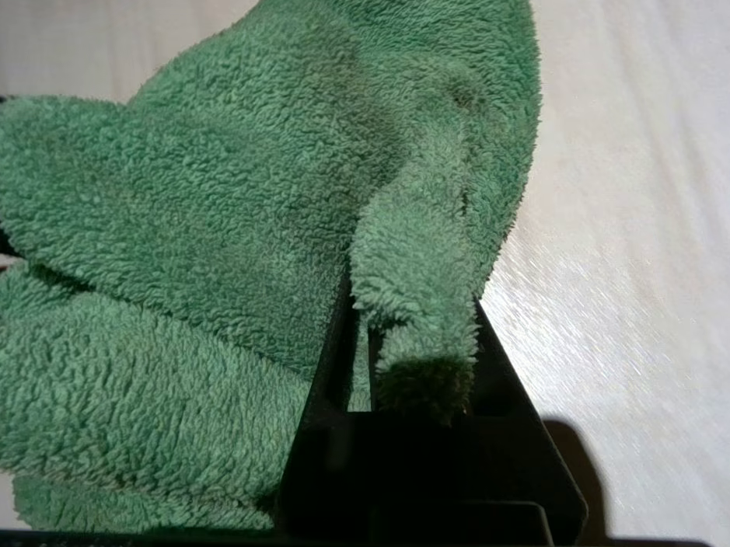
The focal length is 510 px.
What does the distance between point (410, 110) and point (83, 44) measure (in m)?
0.128

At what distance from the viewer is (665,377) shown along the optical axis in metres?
0.137

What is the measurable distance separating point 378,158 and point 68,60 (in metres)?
0.126

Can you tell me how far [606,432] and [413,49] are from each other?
0.116 meters

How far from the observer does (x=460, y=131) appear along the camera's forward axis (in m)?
0.129

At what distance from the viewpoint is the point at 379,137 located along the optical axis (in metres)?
0.130

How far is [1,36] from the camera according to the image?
7.32 inches

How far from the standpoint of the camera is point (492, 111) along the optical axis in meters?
0.133

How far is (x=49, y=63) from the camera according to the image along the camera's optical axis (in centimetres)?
17.8

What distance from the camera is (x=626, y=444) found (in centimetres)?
13.6

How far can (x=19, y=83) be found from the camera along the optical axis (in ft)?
0.581

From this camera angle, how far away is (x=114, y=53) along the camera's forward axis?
17.4 centimetres

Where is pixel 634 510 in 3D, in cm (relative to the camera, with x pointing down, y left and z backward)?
(6.2, -7.1, -13.2)

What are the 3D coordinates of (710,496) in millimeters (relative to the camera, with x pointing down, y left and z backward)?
(58, -89, -130)

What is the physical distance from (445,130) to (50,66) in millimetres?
146

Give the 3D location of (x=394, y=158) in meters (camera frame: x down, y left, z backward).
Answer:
(-0.030, -0.008, -0.132)
